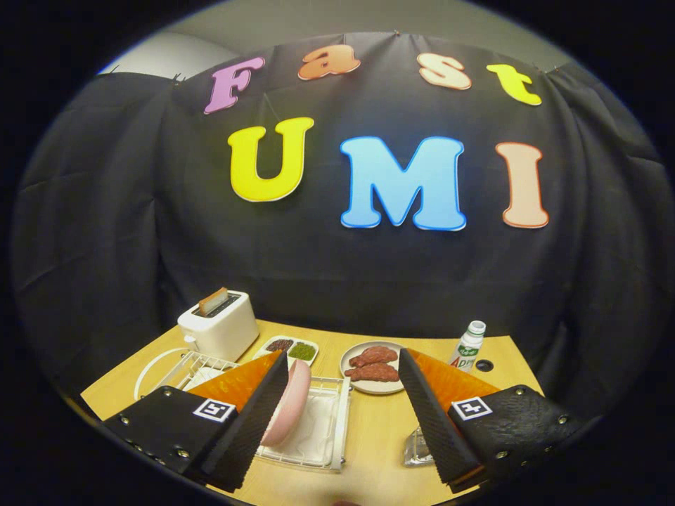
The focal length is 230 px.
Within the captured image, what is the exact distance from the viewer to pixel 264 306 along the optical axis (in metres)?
0.792

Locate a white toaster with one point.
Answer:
[220,325]

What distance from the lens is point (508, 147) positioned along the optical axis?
1.531ft

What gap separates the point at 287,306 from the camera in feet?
2.523

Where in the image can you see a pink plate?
(290, 407)

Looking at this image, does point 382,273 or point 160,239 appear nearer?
point 382,273

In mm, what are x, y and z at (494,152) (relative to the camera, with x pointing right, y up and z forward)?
(443, 341, 486)

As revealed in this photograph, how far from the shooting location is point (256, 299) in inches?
31.23

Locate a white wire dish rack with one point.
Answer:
(336, 422)

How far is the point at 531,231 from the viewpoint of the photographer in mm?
501

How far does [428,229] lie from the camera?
1.962ft

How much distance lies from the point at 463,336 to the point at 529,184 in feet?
1.751

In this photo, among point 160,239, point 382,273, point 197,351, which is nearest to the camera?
point 197,351

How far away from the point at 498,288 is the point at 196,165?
1184mm

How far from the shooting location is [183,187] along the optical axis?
76.5 cm

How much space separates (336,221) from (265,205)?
0.802ft

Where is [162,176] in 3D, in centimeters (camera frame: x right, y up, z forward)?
(-81.6, 41.8, 77.8)

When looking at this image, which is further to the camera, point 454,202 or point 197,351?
point 454,202

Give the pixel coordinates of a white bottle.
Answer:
(470, 345)

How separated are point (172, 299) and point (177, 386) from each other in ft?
2.292

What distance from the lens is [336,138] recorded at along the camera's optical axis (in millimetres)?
605
